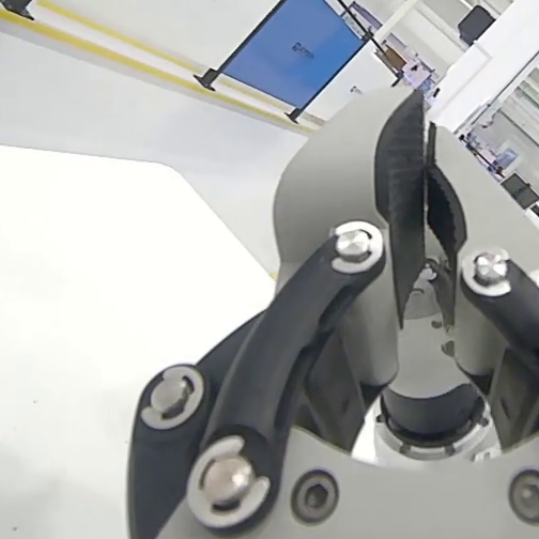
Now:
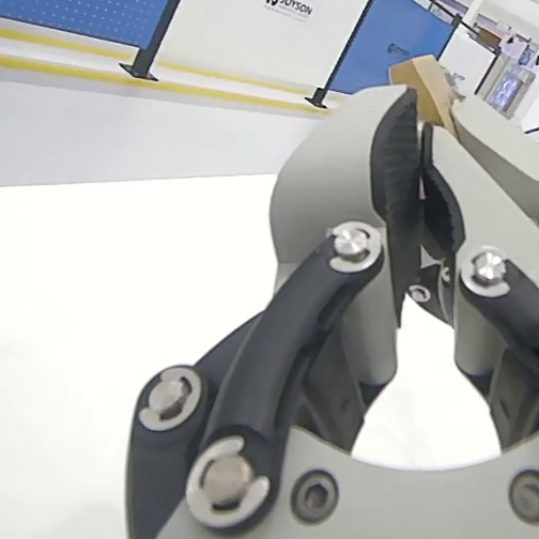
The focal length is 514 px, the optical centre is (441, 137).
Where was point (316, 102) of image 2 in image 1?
[205, 82]
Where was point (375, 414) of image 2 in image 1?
hidden
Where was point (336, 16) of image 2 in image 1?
[247, 1]
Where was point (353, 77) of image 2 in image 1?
[251, 66]
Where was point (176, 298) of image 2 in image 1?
[48, 284]
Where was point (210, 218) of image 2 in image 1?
[90, 203]
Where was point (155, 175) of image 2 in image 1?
[9, 124]
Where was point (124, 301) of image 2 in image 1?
out of view
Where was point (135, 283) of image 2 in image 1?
[8, 262]
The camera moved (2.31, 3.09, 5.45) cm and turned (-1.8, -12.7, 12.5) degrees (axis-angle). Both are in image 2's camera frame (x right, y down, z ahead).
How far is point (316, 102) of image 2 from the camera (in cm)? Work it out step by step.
In image 1: (205, 82)
Lens distortion: small
With the camera's turn undone = (205, 82) rotated by (1.8, 12.7, -12.5) degrees = (324, 107)
Disparity in x = 324 - 316 = 8 px, too small to triangulate
Depth ≈ 383.6 cm
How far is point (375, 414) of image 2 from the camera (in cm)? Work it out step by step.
In image 1: hidden, so can't triangulate
Depth ≈ 41.9 cm
